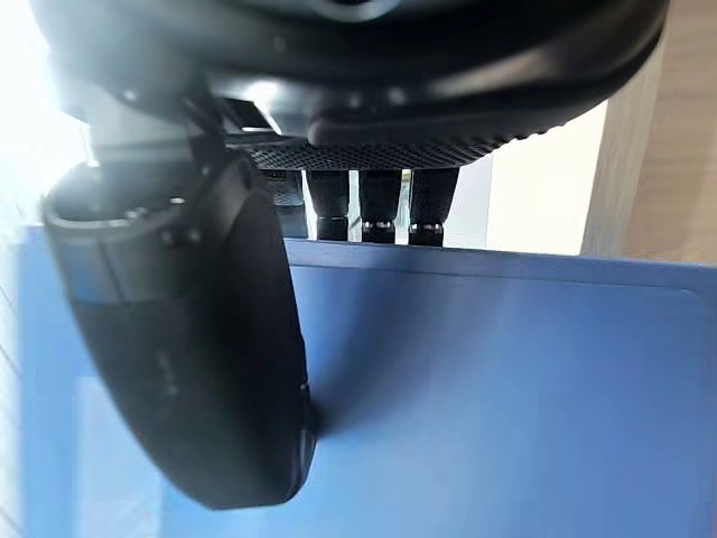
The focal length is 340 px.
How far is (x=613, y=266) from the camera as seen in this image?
103 mm

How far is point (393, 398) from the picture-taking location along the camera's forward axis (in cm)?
10.4

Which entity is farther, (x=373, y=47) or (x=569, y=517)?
(x=569, y=517)

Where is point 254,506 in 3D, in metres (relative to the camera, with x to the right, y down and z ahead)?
(-0.026, 0.056, 0.082)

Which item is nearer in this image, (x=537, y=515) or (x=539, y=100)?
(x=539, y=100)

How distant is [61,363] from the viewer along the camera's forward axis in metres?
0.111

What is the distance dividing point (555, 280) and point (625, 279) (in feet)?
0.068

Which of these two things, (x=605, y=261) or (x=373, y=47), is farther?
(x=605, y=261)

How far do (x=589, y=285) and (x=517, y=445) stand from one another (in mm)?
54

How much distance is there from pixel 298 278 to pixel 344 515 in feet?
0.244

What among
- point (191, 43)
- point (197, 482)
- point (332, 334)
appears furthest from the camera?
point (332, 334)

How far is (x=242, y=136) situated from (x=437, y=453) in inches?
4.01

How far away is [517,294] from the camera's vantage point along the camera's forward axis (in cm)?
10.5

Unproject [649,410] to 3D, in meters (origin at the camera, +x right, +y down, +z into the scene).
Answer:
(0.087, 0.042, 0.103)

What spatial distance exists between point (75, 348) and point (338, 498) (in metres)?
0.096

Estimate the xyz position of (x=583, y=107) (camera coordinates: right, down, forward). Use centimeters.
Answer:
(4.1, -3.1, 6.4)

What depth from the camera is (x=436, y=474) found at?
105 mm

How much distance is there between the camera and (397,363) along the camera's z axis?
104 millimetres

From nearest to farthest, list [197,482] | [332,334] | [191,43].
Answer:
[191,43]
[197,482]
[332,334]

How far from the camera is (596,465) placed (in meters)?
0.104

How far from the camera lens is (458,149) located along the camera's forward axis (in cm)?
7.5

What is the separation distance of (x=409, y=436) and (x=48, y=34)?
4.62 inches

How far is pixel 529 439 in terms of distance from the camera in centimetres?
10.4
